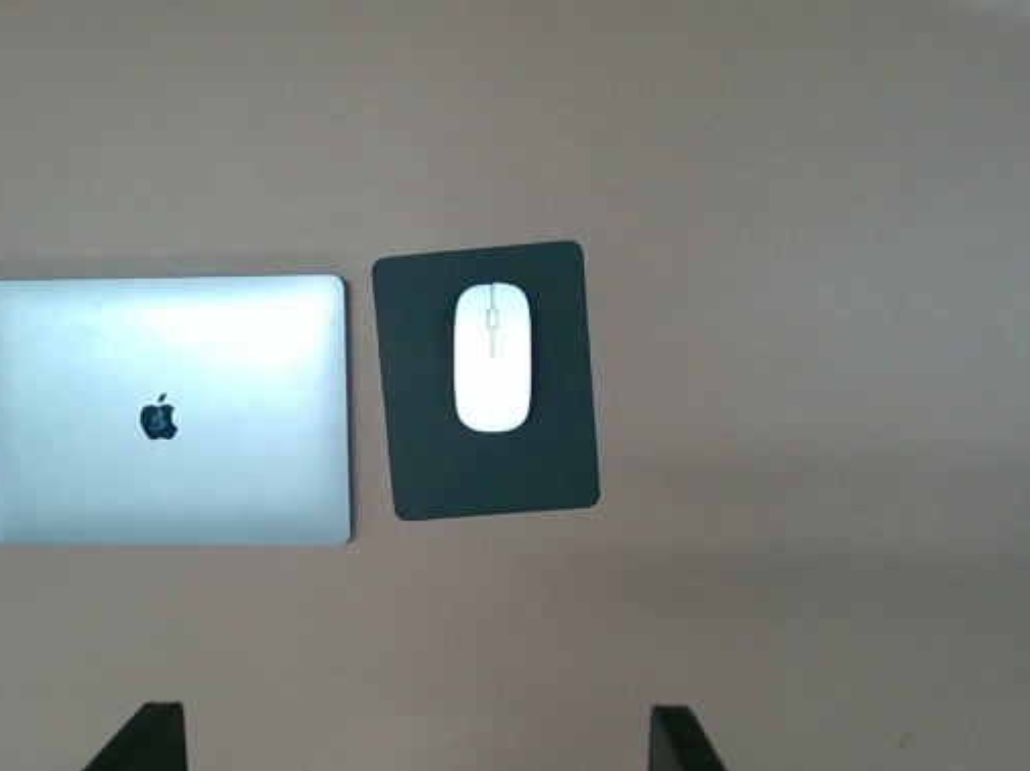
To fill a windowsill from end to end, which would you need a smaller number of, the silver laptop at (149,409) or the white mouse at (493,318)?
the silver laptop

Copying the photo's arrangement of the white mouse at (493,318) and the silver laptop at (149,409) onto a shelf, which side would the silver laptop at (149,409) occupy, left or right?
left

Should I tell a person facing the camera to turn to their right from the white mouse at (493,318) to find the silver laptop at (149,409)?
yes

